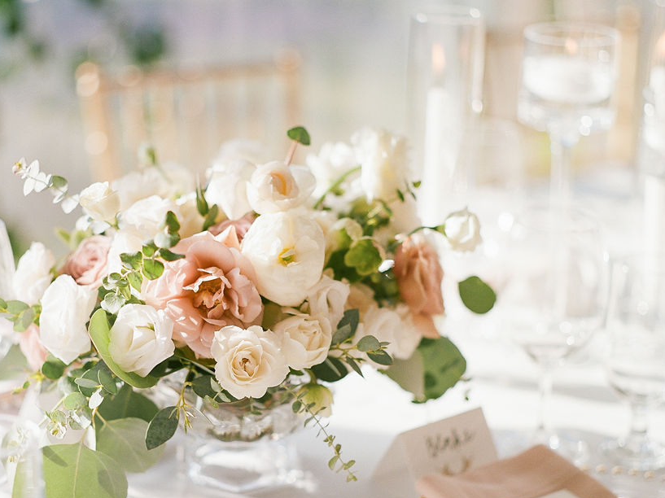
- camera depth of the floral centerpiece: 1.06 m.
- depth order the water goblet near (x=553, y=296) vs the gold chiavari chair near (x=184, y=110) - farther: The gold chiavari chair.
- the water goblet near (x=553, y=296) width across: 0.09 m.
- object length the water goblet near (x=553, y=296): 0.21 m.
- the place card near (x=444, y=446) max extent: 0.10 m.
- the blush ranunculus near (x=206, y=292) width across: 0.08 m.
